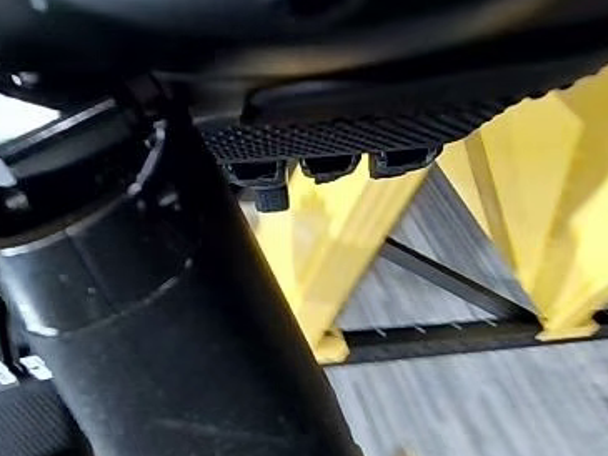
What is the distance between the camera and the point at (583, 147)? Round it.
24 in

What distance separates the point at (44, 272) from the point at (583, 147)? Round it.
26 in

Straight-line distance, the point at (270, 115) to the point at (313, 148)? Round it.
1 in

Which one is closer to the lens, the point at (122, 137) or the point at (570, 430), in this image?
the point at (122, 137)

